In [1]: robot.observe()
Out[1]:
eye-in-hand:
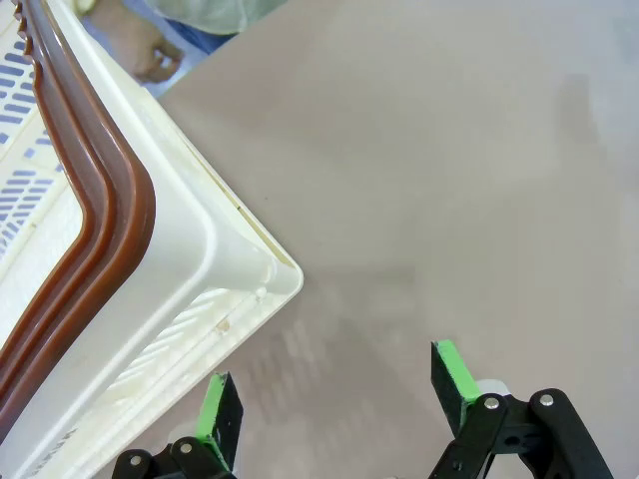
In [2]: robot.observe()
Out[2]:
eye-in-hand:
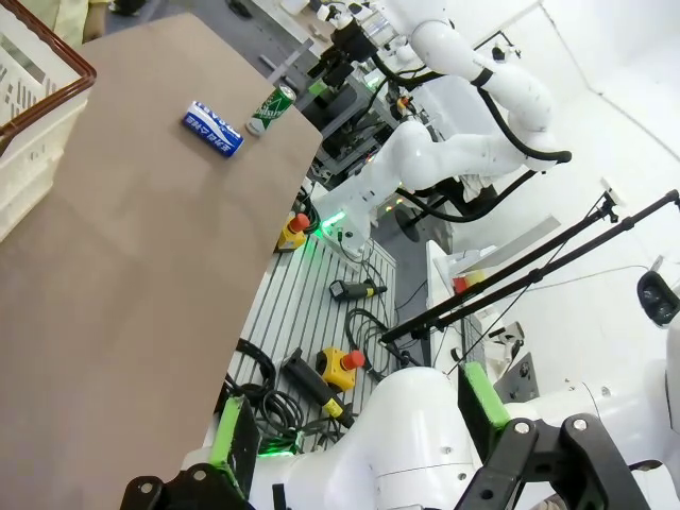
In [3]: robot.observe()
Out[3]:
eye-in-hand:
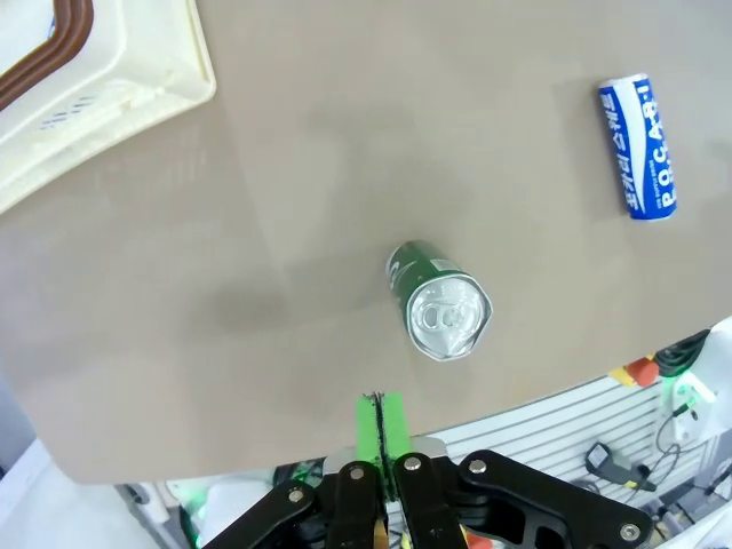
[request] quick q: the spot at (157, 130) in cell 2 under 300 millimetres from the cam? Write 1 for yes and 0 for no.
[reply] 0
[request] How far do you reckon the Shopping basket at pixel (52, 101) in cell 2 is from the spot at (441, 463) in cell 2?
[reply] Approx. 528 millimetres.
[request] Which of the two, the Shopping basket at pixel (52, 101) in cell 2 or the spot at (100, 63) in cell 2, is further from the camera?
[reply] The spot at (100, 63) in cell 2.
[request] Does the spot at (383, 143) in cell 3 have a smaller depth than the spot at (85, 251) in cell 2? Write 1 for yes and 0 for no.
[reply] 1
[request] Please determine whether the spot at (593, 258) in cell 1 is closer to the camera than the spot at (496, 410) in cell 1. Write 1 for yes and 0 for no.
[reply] 0
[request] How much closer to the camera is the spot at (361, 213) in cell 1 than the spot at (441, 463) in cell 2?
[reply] 82 millimetres.
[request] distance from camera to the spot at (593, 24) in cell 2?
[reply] Approx. 2218 millimetres.
